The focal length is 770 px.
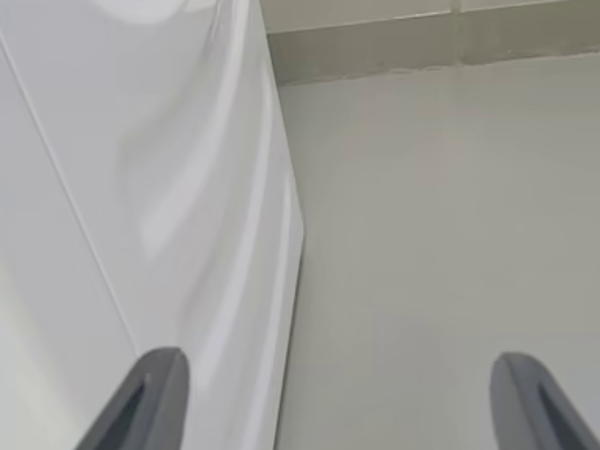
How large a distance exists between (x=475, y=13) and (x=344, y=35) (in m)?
0.16

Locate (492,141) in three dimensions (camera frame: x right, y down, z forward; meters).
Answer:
(0.202, -0.087, 0.803)

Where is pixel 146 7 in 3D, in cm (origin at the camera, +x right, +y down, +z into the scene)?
(-6.9, -9.8, 35.0)

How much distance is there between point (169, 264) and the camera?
36.1cm

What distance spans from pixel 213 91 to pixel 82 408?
0.760ft

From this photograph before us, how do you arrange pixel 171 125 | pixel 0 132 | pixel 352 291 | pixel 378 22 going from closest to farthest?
pixel 0 132, pixel 171 125, pixel 352 291, pixel 378 22

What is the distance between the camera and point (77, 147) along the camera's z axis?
0.28 m

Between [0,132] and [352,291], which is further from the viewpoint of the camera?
[352,291]

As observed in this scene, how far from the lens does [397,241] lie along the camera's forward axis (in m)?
0.70

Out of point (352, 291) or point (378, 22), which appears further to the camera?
point (378, 22)

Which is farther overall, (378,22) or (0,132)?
(378,22)

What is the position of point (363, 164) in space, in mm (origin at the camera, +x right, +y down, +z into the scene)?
(68, -62, 812)

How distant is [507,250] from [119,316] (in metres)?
0.44

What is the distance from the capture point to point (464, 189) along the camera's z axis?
75.0cm

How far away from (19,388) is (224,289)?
0.21 m

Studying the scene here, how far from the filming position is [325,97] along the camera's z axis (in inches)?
37.17

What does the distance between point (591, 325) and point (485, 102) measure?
356 mm

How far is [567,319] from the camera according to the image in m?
0.59

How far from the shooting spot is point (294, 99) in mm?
954

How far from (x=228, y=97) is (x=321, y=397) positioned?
0.774 feet

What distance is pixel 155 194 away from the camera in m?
0.35

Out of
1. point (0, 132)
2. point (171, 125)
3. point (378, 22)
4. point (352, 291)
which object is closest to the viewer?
point (0, 132)

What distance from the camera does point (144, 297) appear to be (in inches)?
12.84
